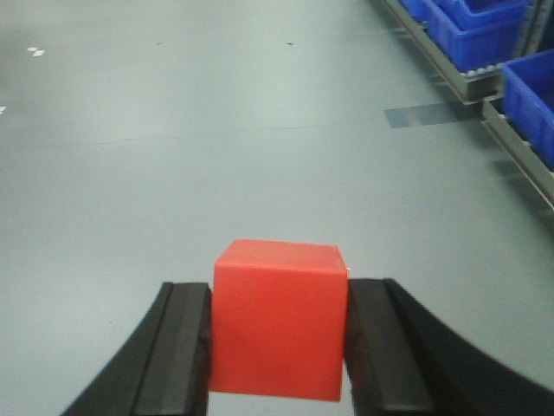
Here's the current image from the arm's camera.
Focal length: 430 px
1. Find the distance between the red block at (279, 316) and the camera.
12 cm.
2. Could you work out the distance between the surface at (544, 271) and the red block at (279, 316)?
133 cm.
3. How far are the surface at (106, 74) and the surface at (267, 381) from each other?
230 cm.
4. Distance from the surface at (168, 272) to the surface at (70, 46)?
183 cm.
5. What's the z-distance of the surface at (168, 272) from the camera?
129 cm.
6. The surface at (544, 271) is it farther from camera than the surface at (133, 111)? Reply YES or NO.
NO.
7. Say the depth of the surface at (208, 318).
12 cm.
